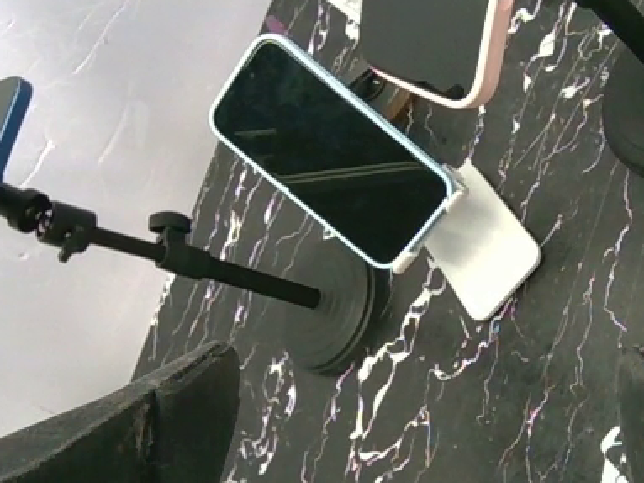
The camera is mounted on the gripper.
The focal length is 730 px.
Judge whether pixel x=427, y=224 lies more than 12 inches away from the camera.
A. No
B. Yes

B.

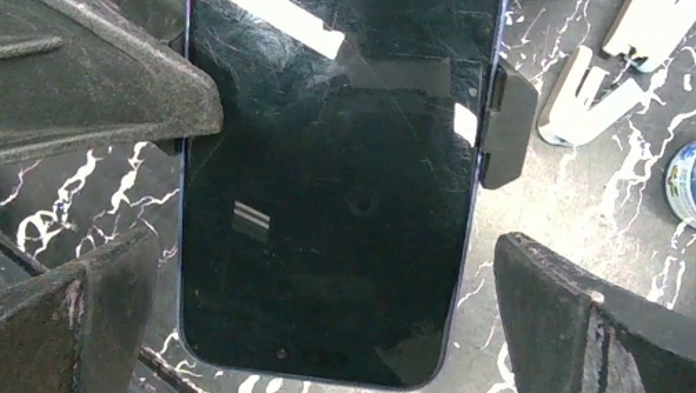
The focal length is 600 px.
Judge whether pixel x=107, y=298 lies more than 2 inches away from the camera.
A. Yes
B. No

A.

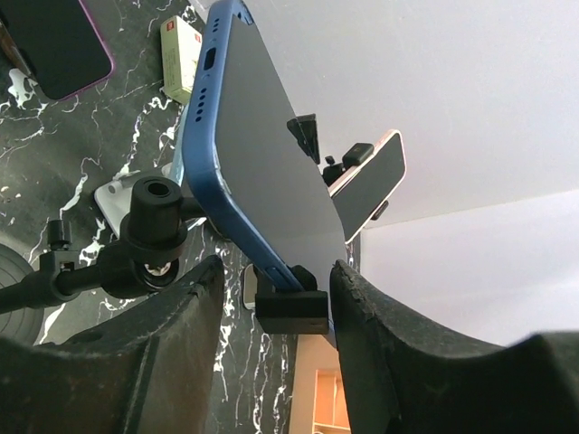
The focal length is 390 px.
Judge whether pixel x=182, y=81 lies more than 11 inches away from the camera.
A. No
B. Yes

B.

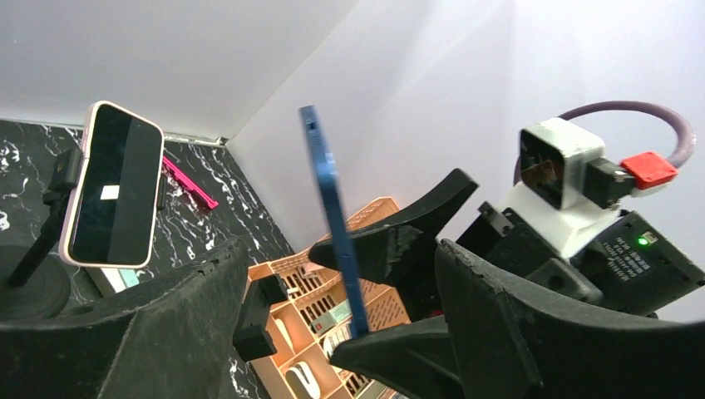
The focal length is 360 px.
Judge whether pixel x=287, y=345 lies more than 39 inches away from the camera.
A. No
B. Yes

A.

